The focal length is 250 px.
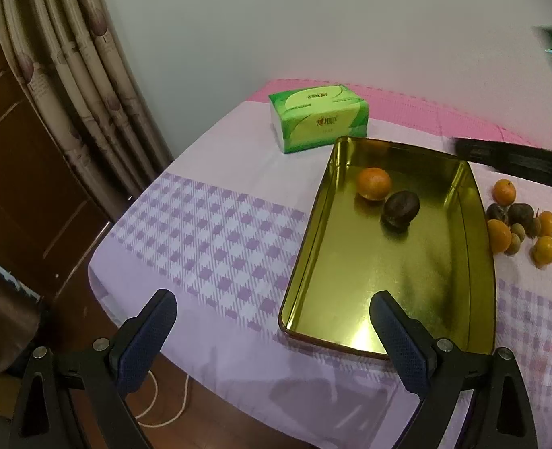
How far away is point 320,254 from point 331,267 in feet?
0.058

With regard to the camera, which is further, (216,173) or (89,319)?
(89,319)

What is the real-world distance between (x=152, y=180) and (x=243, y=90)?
0.659 m

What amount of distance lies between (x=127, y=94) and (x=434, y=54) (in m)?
1.045

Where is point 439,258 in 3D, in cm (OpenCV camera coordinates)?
(16.9, 3.6, 21.4)

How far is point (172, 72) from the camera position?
685mm

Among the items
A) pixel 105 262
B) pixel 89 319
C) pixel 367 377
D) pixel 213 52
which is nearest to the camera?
pixel 367 377

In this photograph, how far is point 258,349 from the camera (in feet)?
0.642

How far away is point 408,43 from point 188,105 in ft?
2.420

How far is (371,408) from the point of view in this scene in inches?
5.79

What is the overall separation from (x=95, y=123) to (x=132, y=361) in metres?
1.005

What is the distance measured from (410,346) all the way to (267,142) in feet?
1.161

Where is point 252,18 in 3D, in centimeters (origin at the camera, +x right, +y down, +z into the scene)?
(-5.5, -49.3, 44.0)

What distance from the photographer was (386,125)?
36.7 centimetres

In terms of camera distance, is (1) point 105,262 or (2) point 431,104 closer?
(1) point 105,262

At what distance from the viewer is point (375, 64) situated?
0.416m

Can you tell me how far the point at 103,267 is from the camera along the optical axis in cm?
27.5

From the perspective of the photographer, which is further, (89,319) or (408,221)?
(89,319)

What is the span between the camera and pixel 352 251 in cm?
23.7

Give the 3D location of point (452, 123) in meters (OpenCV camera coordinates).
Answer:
(0.336, -0.190, 0.353)

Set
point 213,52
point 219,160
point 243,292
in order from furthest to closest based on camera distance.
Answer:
point 213,52 > point 219,160 > point 243,292

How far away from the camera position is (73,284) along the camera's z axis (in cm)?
89.1

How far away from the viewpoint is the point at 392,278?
8.37 inches
